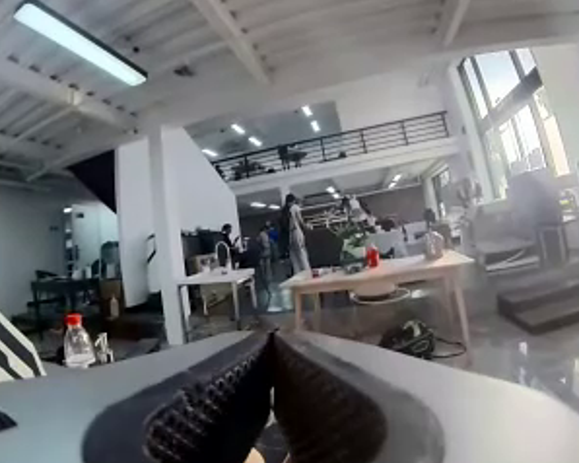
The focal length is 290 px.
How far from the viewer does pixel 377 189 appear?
3.85 meters

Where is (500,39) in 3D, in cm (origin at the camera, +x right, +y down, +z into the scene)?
(235.0, -197.3, 240.2)

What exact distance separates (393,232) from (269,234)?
158.7 centimetres

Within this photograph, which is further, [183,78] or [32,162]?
[32,162]

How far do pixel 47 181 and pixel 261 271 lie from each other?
387.1 centimetres

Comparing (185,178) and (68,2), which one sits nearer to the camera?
(68,2)

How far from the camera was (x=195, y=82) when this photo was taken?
9.828 ft

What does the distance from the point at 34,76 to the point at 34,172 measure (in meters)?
2.32

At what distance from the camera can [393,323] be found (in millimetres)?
2765

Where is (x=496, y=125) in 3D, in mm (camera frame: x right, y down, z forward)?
(2830, -1332, 3372)

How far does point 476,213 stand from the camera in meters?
3.65

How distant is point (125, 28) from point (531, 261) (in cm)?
489.3

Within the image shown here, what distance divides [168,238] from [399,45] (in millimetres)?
3450

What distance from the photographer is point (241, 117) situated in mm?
3680

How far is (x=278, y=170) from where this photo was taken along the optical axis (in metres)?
3.99

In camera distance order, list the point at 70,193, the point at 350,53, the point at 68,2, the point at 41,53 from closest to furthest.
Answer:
the point at 68,2 → the point at 41,53 → the point at 350,53 → the point at 70,193

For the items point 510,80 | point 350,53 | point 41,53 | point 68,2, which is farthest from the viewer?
point 510,80

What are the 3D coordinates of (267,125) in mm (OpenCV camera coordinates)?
(-302, -1453, 3848)

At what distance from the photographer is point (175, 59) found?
8.039 feet

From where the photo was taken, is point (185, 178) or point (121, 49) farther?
point (185, 178)

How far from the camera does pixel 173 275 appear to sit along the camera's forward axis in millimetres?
3364

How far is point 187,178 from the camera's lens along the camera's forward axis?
3663 millimetres

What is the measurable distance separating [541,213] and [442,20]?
2.45 m
